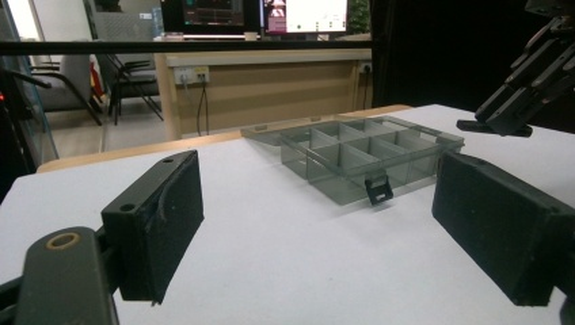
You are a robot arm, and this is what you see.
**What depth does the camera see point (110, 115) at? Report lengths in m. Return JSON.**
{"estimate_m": 3.247}

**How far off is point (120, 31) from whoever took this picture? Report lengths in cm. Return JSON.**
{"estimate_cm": 294.8}

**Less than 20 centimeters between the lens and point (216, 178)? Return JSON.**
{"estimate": false}

